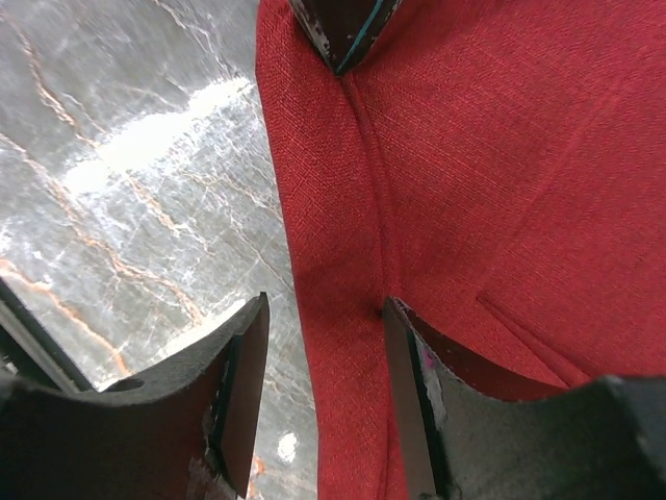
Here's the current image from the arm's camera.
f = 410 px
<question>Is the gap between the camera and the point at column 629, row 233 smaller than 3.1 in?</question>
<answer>no</answer>
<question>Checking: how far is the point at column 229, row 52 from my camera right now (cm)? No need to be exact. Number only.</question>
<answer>16</answer>
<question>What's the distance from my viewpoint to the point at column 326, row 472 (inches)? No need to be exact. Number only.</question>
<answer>7</answer>
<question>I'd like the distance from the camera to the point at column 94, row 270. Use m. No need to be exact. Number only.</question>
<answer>0.17</answer>
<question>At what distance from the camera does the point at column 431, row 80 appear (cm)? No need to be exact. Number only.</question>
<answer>16</answer>
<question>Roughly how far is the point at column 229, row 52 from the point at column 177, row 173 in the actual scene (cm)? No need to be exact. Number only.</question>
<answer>5</answer>
